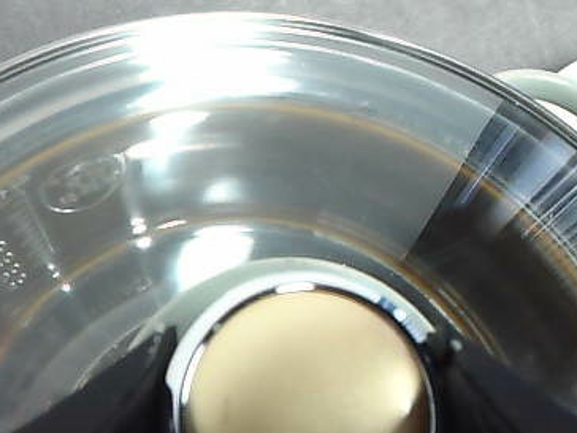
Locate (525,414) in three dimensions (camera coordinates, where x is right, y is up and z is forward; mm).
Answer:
(31, -26, 95)

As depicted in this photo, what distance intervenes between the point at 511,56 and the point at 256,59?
0.235 meters

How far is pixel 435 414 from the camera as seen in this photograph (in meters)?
0.111

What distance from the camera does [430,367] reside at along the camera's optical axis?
0.376ft

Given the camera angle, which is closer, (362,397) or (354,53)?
(362,397)

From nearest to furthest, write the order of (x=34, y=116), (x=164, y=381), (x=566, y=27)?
(x=164, y=381) < (x=34, y=116) < (x=566, y=27)

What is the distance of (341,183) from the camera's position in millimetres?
213

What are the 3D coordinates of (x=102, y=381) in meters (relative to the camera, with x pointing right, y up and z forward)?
(-0.028, -0.025, 0.108)

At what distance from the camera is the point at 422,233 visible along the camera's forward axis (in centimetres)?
21.2

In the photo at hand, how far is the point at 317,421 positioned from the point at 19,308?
4.98 inches

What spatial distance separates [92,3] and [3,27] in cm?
4.6

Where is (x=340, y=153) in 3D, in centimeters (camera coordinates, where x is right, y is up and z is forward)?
(1.5, 1.9, 21.1)

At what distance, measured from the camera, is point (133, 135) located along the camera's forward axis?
206 millimetres

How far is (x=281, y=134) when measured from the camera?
0.693 ft

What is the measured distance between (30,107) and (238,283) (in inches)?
3.99

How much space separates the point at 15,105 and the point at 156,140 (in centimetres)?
3.8

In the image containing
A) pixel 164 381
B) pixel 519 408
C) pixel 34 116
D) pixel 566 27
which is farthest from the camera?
pixel 566 27

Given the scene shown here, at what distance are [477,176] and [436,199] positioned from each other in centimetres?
1.3

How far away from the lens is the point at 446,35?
398mm

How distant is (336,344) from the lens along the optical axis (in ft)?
0.365

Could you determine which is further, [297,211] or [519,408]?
[297,211]

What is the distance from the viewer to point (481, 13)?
16.06 inches
